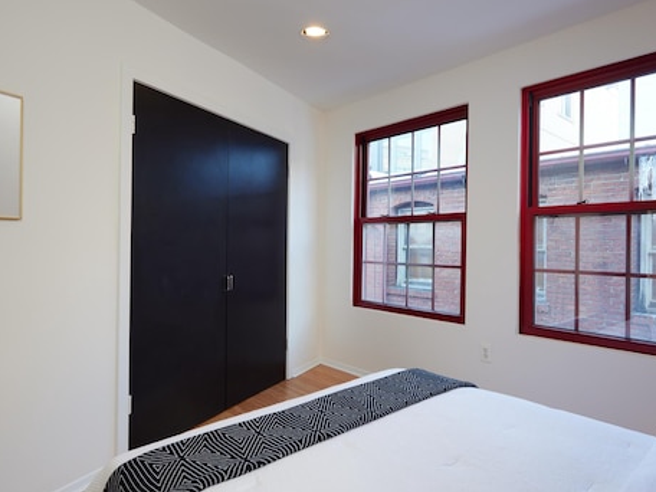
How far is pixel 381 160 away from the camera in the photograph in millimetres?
3490

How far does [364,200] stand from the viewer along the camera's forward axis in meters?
3.60

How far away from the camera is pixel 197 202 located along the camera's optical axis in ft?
8.23

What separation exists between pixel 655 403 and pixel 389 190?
7.60 ft

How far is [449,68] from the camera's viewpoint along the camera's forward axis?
287 centimetres

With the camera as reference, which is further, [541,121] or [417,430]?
[541,121]

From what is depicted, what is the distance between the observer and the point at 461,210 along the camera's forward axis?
2.92 metres

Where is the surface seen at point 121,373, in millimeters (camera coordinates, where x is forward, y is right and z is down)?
(2084, -1097, 680)

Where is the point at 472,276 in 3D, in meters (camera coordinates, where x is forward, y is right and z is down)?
(2.76, 1.06, 0.23)

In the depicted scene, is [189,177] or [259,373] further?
[259,373]

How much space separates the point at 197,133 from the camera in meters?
2.51

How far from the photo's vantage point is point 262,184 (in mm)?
3100

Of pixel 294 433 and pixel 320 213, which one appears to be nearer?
pixel 294 433

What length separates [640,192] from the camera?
6.97 feet

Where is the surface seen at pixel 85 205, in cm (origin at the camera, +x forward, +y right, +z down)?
(195, -120, -20)

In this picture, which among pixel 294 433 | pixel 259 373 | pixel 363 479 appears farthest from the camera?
pixel 259 373

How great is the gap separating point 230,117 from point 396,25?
1.26 meters

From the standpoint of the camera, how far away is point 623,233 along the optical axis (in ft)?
7.16

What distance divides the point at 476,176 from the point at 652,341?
1.44 m

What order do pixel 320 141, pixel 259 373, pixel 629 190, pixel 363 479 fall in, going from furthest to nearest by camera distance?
pixel 320 141 → pixel 259 373 → pixel 629 190 → pixel 363 479

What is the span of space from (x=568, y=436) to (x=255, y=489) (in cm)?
103

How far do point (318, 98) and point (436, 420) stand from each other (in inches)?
115

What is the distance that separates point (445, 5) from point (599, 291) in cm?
191
